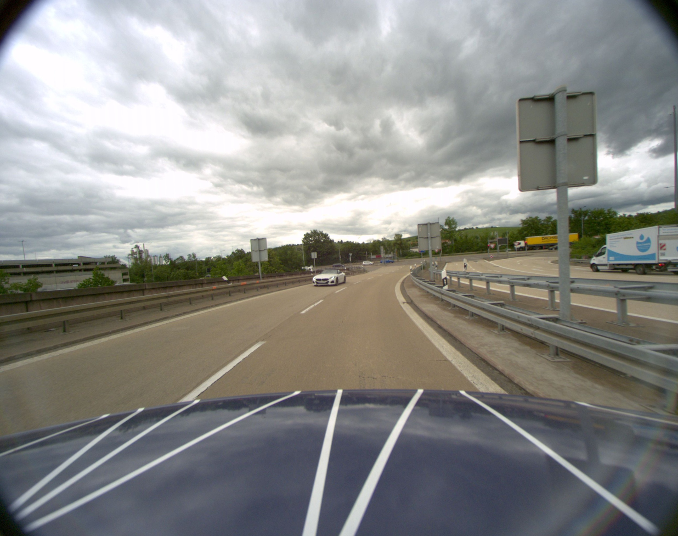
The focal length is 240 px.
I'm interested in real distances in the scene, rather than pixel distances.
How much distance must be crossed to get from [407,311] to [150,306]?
845 cm

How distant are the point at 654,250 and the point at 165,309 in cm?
2650

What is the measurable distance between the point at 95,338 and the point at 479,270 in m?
31.8

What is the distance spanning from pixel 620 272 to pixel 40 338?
108ft

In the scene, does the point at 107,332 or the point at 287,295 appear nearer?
the point at 107,332

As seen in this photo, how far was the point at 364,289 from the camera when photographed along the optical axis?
16.1m

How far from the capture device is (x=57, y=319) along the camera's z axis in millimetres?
5235

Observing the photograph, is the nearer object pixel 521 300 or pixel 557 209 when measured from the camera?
pixel 557 209

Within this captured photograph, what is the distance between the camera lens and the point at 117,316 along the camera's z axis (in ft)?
22.3

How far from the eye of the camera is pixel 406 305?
981cm

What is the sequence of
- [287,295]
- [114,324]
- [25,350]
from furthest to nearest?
[287,295], [114,324], [25,350]

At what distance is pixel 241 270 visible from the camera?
49.7 m

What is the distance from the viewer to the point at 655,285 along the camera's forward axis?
1054cm

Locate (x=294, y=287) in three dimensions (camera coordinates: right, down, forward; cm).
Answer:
(-350, 127, 1833)

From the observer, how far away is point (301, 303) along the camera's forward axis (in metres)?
10.8

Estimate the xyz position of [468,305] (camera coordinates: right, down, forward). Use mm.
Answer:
(3256, 865, 6027)

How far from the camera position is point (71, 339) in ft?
18.4

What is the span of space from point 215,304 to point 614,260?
87.2 ft

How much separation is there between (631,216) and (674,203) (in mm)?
7676

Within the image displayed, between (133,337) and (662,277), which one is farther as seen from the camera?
(662,277)

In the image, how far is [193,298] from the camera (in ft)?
30.6

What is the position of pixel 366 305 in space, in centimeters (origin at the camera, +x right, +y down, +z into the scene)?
(107, 147, 992)

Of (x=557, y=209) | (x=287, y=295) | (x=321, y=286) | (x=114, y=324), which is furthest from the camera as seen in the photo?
(x=321, y=286)
